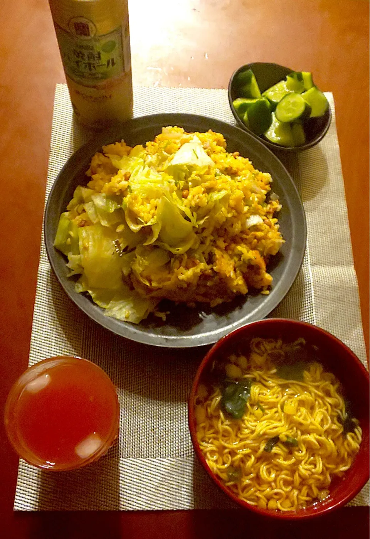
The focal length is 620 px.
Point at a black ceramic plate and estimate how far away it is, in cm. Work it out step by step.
Position in the image: (184, 316)
Endpoints: (57, 176), (287, 288)
Size in the image = √((287 − 57)² + (288 − 176)²) = 256 px
Actual size ≈ 22.6 cm
Distance = focal length × actual size ÷ size in the image = 620 × 22.6 ÷ 256 = 54.7 cm
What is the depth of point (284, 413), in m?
0.490
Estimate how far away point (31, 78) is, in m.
0.654
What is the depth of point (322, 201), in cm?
62.0
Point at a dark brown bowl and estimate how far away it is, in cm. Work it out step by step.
Position in the image: (266, 82)
Endpoints: (239, 67), (317, 143)
Size in the image = √((317 − 239)² + (143 − 67)²) = 109 px
Actual size ≈ 10.9 cm
Distance = focal length × actual size ÷ size in the image = 620 × 10.9 ÷ 109 = 62.0 cm
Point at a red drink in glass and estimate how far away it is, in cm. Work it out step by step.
Position in the image: (62, 414)
Endpoints: (15, 450), (108, 377)
Size in the image = √((108 − 15)² + (450 − 377)²) = 118 px
Actual size ≈ 9.3 cm
Distance = focal length × actual size ÷ size in the image = 620 × 9.3 ÷ 118 = 48.9 cm
